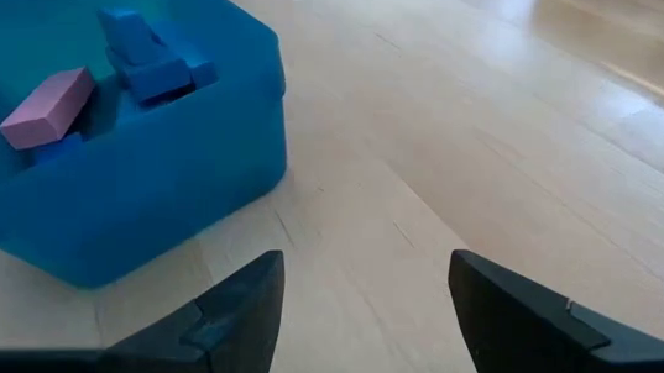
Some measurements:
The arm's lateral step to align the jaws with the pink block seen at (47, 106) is 15.8cm to the left.
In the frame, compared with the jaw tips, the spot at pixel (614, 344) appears lower.
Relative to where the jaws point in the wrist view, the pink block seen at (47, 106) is 3.1cm up.
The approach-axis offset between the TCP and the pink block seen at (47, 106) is 11.1cm.
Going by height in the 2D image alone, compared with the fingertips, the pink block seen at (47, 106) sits higher.
